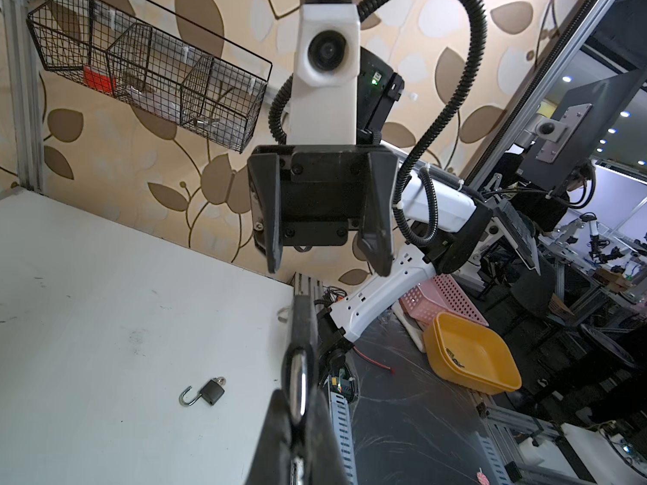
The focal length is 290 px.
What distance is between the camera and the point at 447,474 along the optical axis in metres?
0.574

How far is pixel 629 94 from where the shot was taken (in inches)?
20.74

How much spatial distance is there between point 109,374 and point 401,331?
2.367 ft

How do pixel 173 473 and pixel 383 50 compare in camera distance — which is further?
pixel 383 50

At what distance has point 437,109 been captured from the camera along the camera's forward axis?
677 millimetres

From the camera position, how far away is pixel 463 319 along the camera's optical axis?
0.869 meters

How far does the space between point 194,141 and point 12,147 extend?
0.414m

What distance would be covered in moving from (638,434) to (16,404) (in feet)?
4.282

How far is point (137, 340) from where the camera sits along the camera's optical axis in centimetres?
49.0

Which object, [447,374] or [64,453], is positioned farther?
[447,374]

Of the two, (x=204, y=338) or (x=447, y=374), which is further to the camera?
(x=447, y=374)

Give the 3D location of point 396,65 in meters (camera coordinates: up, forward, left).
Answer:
(0.351, 0.628, -0.151)

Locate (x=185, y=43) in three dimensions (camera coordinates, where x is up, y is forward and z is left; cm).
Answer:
(37.7, 56.1, 28.2)

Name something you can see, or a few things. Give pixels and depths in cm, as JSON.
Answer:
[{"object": "shackle", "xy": [298, 388], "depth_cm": 8.3}]

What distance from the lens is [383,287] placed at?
519 mm

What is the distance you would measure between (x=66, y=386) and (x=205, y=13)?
2.177 ft

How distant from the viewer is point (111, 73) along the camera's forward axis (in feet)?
1.612

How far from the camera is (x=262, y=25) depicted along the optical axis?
57.4cm
